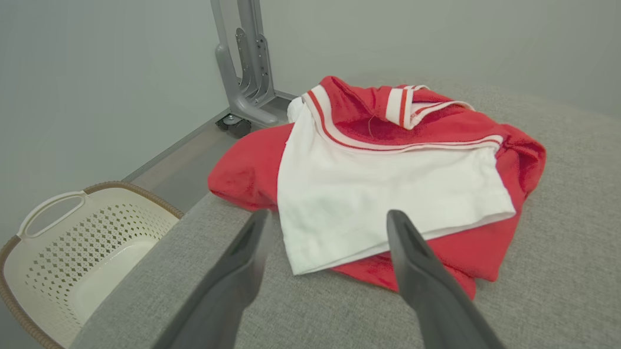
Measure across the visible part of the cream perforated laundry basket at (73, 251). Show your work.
Actual size: about 25.0 cm
Edges: (16, 318), (131, 185)
Size in pixels = sqrt((131 - 16)^2 + (318 - 185)^2) = 176 px
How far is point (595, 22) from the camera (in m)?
0.451
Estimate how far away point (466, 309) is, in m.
0.065
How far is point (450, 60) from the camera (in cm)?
60.9
